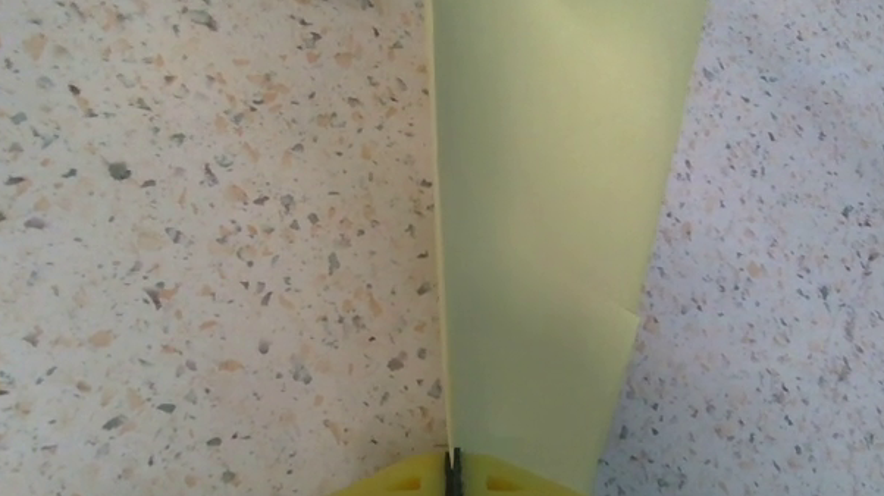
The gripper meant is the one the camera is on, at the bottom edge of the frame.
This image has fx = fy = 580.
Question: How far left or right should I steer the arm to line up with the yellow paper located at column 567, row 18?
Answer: right by 3.1 centimeters

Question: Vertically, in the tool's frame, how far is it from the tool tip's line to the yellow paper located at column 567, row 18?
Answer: up by 6.6 centimeters

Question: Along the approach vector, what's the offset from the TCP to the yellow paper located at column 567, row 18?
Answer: 10.1 centimeters

